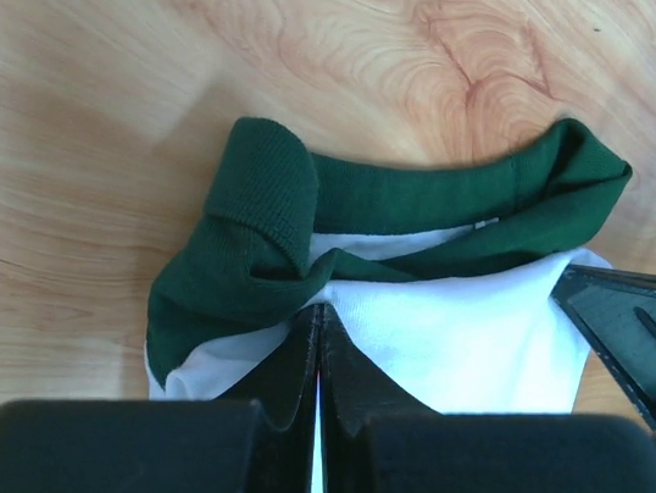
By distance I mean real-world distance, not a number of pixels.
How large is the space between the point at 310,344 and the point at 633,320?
0.159 meters

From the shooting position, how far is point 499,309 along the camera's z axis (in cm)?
18.5

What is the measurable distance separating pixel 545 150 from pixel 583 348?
0.106 meters

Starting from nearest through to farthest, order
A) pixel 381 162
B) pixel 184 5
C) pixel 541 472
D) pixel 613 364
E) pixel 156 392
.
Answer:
pixel 541 472 < pixel 184 5 < pixel 156 392 < pixel 381 162 < pixel 613 364

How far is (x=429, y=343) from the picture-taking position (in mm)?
169

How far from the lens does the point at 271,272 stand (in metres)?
0.117

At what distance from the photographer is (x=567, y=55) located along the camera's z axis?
0.183 metres

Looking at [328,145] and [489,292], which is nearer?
[328,145]

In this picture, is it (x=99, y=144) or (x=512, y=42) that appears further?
(x=512, y=42)

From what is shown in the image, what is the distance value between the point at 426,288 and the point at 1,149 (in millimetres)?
125

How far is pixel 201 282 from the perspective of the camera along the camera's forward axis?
113mm

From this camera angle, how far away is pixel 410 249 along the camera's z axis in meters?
0.171

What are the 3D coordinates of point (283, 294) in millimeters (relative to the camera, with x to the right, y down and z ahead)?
(-11, 12, 118)

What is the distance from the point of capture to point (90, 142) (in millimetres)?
108

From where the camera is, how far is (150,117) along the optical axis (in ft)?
0.371

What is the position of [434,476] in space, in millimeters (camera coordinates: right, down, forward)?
(7, 15, 30)

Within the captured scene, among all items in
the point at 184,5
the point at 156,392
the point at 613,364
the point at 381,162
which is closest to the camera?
the point at 184,5

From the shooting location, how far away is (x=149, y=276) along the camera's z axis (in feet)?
0.420

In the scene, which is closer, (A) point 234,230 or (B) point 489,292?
(A) point 234,230

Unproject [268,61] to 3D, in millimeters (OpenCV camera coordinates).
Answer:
(-15, -48, 123)

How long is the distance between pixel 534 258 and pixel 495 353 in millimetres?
43

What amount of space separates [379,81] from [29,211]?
0.100 meters

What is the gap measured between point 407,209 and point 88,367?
10.9 cm
